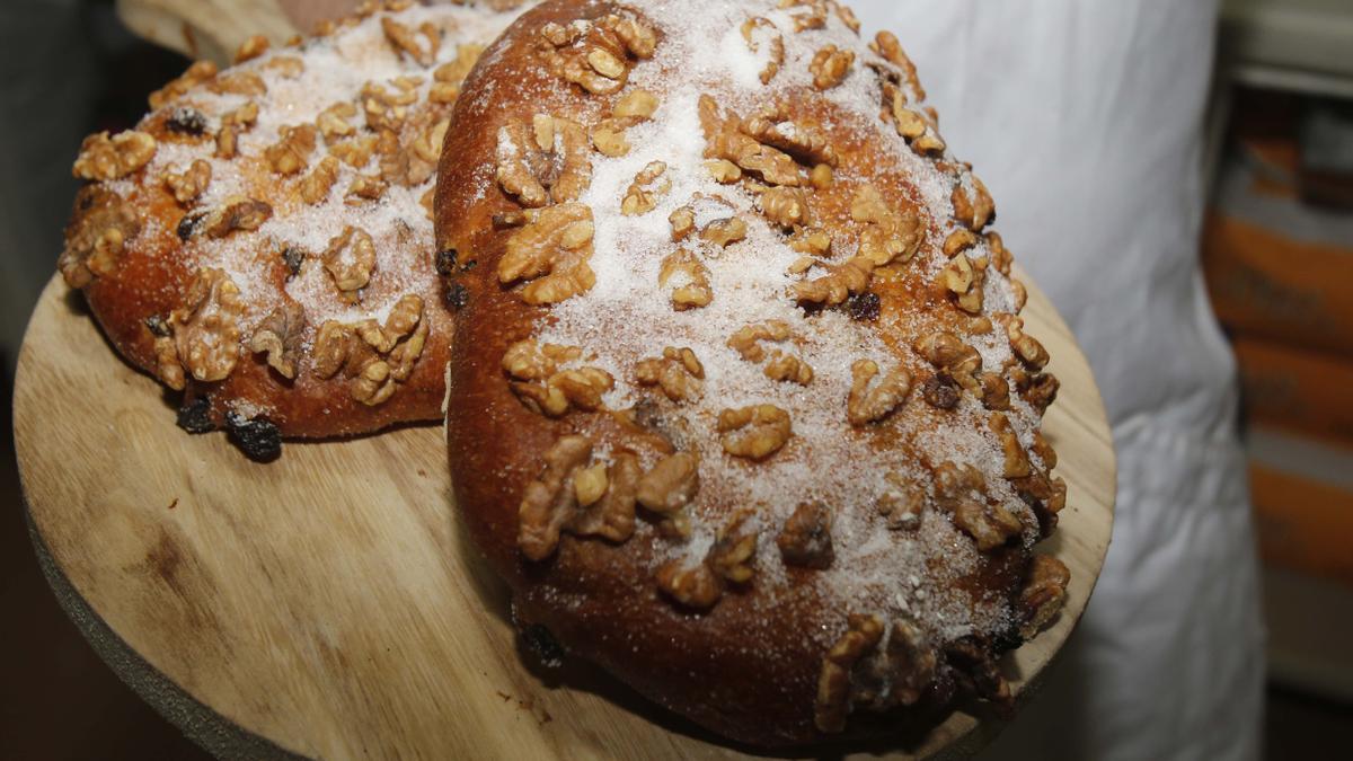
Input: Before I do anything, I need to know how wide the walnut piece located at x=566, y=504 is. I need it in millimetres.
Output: 22 millimetres
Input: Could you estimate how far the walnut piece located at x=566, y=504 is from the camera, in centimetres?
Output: 34.4 centimetres
